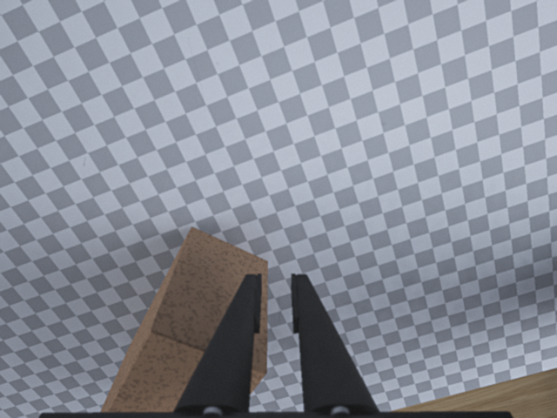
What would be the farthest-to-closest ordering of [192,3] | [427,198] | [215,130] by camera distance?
[427,198] → [215,130] → [192,3]

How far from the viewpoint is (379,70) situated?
0.641 ft

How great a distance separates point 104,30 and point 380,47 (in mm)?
140

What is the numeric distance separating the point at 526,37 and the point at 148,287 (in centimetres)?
26.8

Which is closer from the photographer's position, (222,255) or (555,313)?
(222,255)

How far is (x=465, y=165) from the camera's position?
22.0 cm

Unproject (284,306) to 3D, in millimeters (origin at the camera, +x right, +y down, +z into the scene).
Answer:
(4, 69, 263)

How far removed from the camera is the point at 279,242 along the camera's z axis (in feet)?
0.787

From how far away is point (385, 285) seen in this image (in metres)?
0.257

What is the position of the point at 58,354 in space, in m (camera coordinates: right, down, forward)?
(-0.166, 0.110, 0.278)

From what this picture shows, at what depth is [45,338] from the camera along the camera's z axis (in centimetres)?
27.1

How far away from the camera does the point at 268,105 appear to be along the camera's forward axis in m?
0.202

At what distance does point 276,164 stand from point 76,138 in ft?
0.373

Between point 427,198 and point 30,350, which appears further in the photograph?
point 30,350

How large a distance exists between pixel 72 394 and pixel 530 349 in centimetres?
36.5

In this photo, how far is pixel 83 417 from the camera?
10.4 centimetres

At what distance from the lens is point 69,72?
19.2cm

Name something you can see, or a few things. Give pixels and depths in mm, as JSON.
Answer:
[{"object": "box", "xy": [186, 325], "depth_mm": 164}]
